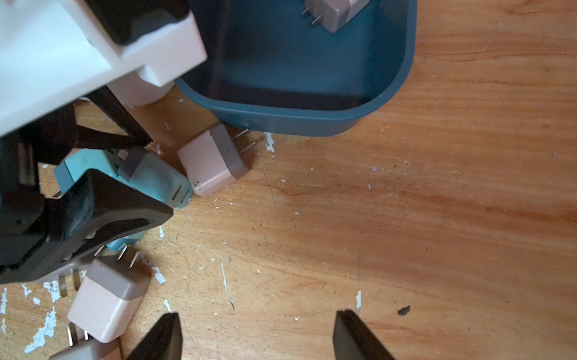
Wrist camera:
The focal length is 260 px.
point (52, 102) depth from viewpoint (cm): 8.8
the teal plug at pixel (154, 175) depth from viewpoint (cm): 18.1
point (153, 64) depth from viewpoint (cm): 9.7
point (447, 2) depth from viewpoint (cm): 25.5
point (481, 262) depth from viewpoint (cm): 21.2
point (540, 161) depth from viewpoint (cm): 22.7
